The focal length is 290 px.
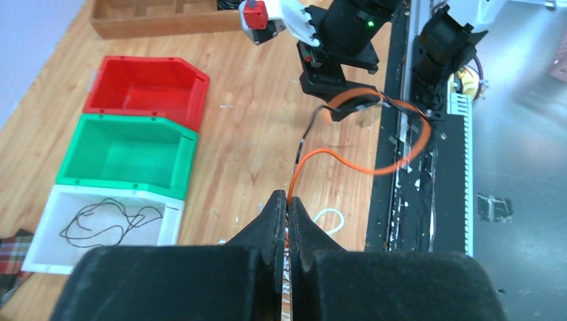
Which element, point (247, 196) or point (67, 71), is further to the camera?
point (67, 71)

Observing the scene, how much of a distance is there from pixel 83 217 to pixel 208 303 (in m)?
0.550

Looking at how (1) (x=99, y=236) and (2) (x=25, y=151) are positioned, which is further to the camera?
(2) (x=25, y=151)

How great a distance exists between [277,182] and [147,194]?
0.205 meters

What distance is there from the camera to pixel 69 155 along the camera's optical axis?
43.8cm

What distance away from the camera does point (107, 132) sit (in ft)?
1.646

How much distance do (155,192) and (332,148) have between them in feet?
0.990

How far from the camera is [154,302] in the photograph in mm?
30

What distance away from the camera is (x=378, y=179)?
1.659ft

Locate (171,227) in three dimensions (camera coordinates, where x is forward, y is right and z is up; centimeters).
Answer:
(43.9, -17.9, -9.8)

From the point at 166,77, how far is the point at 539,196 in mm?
693

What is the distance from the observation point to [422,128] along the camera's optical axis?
0.534 meters

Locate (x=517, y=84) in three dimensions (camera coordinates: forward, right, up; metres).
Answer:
(0.565, 0.453, 0.156)

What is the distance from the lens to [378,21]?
276mm

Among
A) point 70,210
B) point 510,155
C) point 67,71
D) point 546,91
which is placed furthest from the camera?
point 67,71

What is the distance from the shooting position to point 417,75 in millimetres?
555

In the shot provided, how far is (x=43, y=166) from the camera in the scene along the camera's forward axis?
1.696 ft
